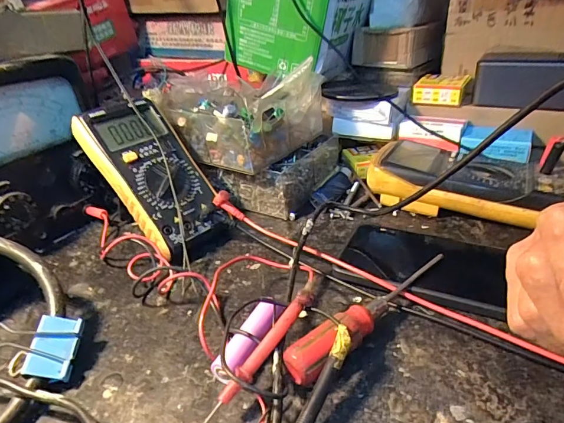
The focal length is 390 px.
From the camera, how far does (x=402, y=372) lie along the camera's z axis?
24.1cm

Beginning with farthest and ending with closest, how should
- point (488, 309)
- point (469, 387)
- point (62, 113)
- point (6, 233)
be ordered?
1. point (62, 113)
2. point (6, 233)
3. point (488, 309)
4. point (469, 387)

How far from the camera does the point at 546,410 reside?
0.212m

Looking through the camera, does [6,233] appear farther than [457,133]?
No

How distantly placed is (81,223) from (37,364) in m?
0.225

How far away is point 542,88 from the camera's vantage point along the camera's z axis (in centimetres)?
42.7

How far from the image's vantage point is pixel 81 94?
432mm

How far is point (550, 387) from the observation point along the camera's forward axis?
22.3 centimetres

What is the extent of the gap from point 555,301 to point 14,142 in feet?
1.494

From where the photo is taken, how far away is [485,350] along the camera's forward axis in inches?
9.82

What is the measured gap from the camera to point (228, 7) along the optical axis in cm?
47.2

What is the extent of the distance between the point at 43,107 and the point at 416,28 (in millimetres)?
428

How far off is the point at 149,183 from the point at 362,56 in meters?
0.311

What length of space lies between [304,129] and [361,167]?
87 millimetres

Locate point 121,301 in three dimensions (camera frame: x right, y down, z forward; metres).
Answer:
(-0.136, 0.076, 0.331)

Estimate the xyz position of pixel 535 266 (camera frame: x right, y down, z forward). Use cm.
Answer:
(11.2, 2.4, 17.3)

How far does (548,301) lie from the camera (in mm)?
171

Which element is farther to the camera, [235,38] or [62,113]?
[235,38]

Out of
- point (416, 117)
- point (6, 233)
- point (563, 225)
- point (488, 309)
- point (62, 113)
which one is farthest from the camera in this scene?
point (416, 117)

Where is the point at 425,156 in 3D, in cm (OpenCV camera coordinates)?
(16.7, -6.3, 45.5)

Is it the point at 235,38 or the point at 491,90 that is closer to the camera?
the point at 491,90

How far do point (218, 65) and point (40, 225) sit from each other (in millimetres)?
325

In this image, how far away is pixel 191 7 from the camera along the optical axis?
0.554m
